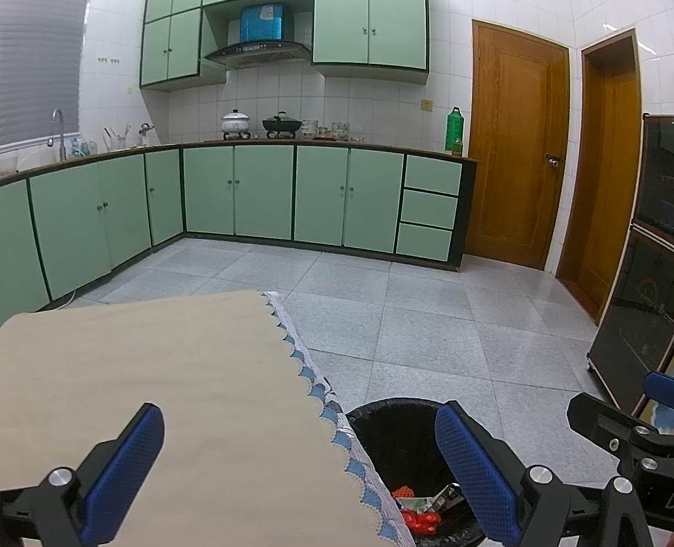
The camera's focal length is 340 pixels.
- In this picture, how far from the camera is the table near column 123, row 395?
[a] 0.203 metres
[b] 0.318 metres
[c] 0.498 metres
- b
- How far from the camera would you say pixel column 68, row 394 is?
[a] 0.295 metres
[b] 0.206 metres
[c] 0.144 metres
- a
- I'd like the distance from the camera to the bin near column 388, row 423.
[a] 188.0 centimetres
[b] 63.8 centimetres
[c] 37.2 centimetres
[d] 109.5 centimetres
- b
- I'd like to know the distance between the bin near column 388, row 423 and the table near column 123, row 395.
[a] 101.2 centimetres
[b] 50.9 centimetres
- b
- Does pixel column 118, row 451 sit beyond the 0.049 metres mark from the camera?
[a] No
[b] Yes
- b
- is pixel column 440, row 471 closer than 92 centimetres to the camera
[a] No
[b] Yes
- b
